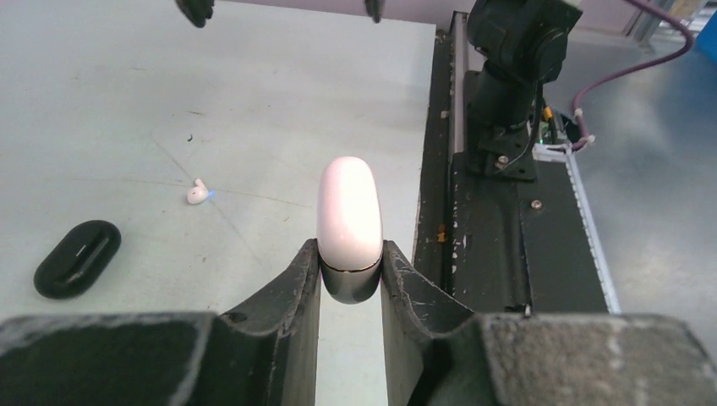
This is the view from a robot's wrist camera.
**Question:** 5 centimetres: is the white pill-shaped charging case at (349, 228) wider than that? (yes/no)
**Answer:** no

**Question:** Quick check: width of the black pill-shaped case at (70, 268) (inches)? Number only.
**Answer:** 1.5

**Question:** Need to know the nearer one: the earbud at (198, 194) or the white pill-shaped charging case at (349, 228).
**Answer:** white pill-shaped charging case

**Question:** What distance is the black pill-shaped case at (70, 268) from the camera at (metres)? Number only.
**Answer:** 0.262

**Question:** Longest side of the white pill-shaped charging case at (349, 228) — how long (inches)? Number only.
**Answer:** 2.1

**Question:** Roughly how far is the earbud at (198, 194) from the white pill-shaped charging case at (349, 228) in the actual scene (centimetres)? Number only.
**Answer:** 26.2

